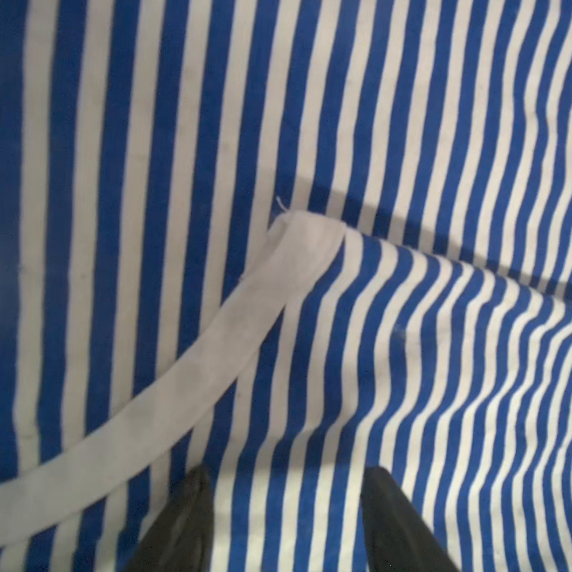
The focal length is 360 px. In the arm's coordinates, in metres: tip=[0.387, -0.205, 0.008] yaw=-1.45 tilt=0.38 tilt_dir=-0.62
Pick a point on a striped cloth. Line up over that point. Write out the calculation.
Striped cloth: pixel (68, 126)
Going straight down, the gripper lands at: (288, 477)
Gap right in the image ≈ -0.044 m
Gap up in the image ≈ 0.082 m
Image right, in the arm's axes = (cos(yaw), sin(yaw)) = (cos(-1.45), sin(-1.45)) = (0.121, -0.993)
Image up, in the arm's axes = (-sin(yaw), cos(yaw)) = (0.993, 0.121)
Move = gap right × image right + gap up × image up = -0.044 × (0.121, -0.993) + 0.082 × (0.993, 0.121) = (0.076, 0.054) m
Goal = tip + move = (0.387, -0.205) + (0.076, 0.054) = (0.463, -0.151) m
Length of the move = √(0.076² + 0.054²) = 0.093 m
Already lined up (within 0.02 m)? 0.093 ≥ 0.02, so no
